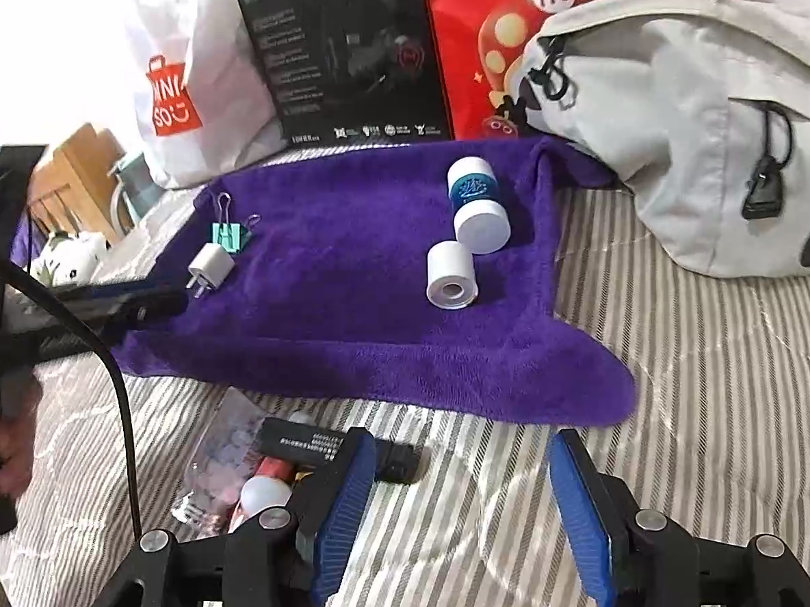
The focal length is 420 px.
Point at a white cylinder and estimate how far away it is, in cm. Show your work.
Location: (452, 283)
Edge pixels: (452, 241), (452, 309)
Size in the image = 309 - 241 = 68 px
Real size ≈ 4.1 cm
Distance = focal length * real size / size in the image = 420 * 4.1 / 68 = 25.3 cm
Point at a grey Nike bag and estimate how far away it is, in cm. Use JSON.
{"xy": [771, 141], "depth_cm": 16.1}
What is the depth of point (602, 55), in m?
0.208
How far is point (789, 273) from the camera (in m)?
0.218
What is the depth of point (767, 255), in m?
0.207
